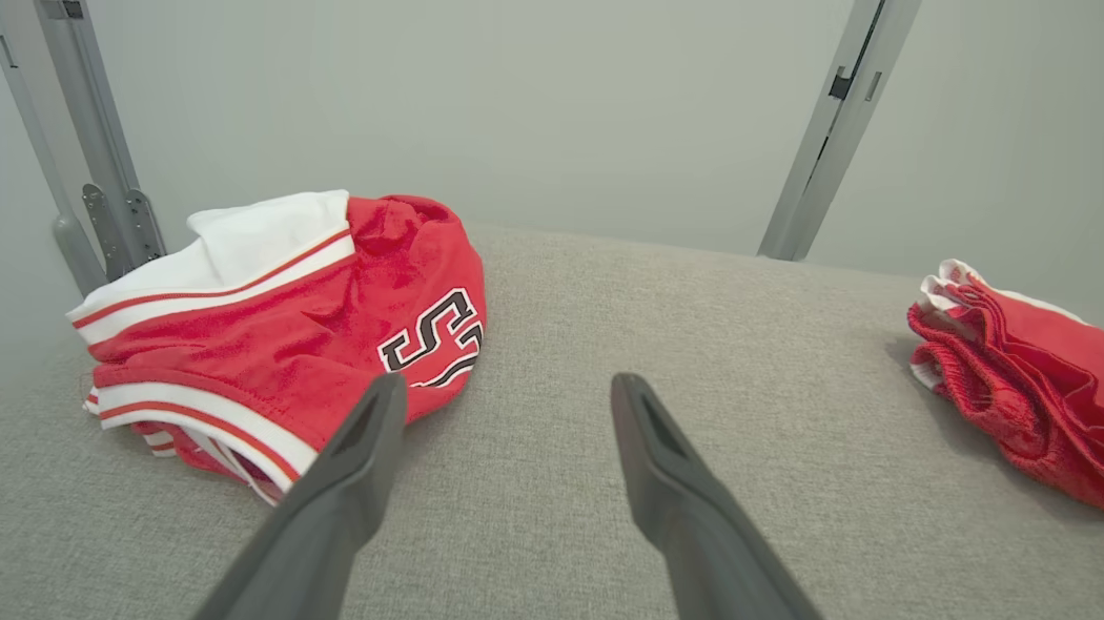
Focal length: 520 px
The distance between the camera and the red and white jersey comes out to 21.0 cm.
